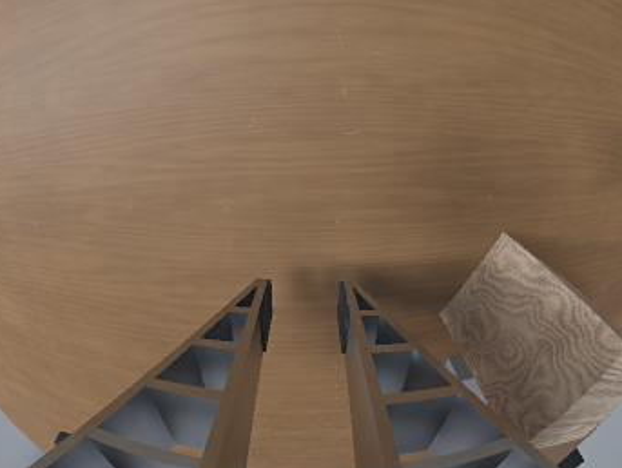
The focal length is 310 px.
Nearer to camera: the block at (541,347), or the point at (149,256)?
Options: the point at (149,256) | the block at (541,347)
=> the block at (541,347)
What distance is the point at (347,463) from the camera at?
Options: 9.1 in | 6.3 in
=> 9.1 in
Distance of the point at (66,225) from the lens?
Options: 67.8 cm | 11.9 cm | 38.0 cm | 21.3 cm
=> 11.9 cm
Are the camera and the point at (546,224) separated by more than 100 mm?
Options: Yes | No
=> Yes
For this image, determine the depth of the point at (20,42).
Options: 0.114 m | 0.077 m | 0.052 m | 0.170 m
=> 0.077 m
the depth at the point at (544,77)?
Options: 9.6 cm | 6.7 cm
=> 9.6 cm
